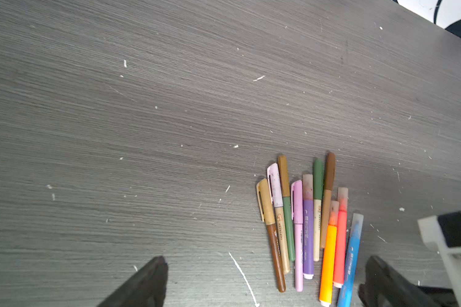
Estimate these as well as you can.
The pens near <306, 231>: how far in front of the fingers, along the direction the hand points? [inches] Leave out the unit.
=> 6.0
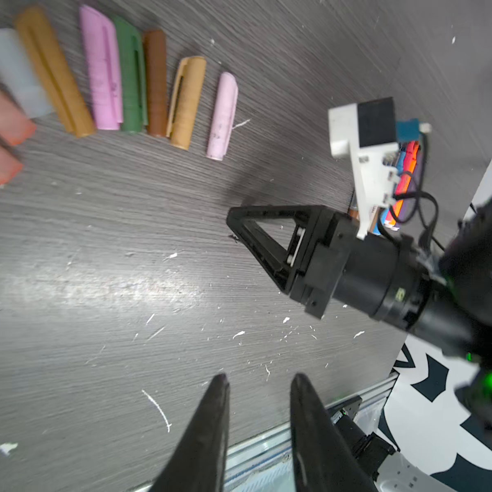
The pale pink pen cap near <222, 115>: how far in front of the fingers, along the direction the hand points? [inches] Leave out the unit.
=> 6.5
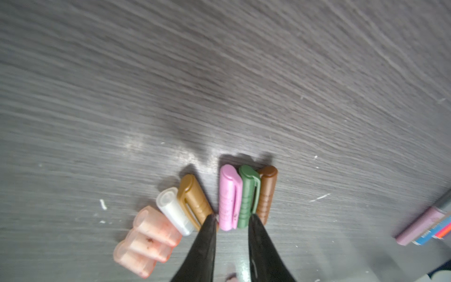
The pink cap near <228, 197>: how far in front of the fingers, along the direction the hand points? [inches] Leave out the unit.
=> 0.8
